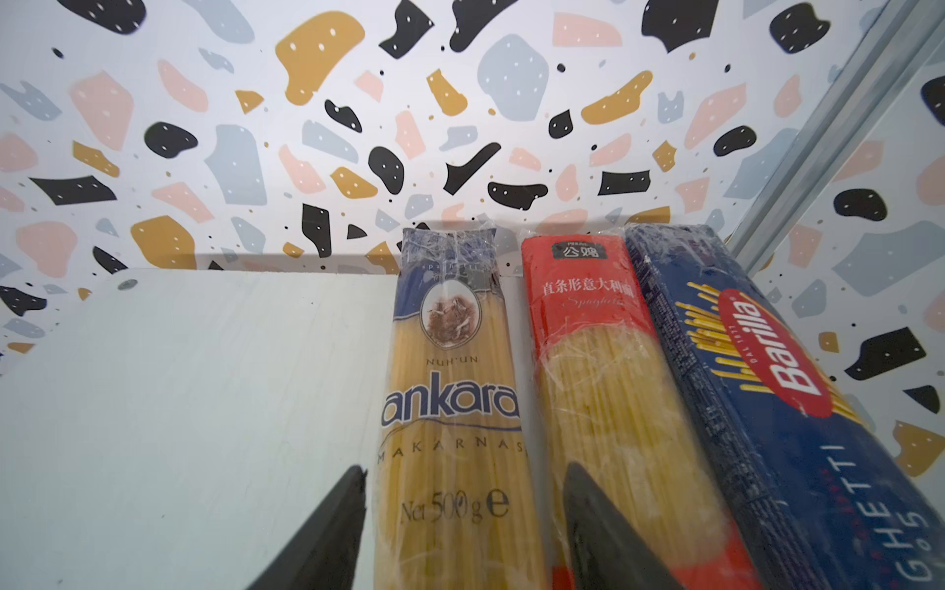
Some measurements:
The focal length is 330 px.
1. From the wrist camera, does the Barilla pack show up left or right of the gripper?
Right.
2. If I'm looking through this camera, how far away is the Barilla pack? No need to be exact.
13 centimetres.
